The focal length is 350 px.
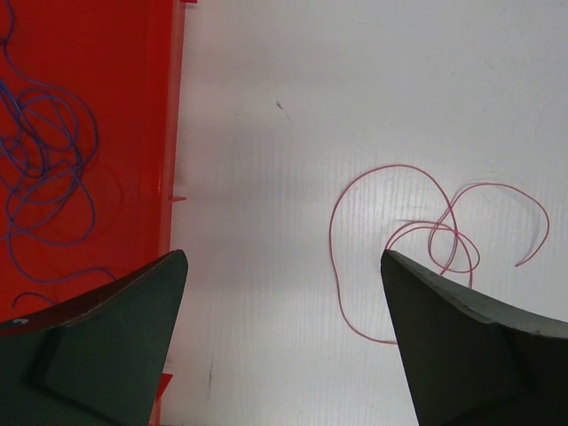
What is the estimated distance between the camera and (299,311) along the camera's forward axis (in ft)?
0.936

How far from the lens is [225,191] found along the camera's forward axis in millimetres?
277

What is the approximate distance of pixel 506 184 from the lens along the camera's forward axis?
272 millimetres

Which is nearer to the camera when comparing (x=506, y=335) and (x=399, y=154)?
(x=506, y=335)

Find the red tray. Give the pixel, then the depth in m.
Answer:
(132, 132), 0.270 m

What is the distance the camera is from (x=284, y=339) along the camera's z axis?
288 mm

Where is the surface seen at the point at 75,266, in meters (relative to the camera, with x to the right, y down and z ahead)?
(-0.171, 0.039, 0.281)

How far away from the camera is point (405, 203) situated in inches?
10.83

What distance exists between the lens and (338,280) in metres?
0.282

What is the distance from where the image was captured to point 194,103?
0.890ft

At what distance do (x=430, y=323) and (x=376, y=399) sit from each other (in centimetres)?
23.0

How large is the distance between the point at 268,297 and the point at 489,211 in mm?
190

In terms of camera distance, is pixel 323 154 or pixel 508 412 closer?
pixel 508 412

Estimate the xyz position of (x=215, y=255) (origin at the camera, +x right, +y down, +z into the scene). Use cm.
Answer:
(-5.7, 3.0, 28.2)

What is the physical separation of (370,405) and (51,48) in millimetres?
385

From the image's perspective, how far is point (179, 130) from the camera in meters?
0.273

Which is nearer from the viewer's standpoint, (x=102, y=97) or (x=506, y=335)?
(x=506, y=335)

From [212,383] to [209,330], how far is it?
47 mm
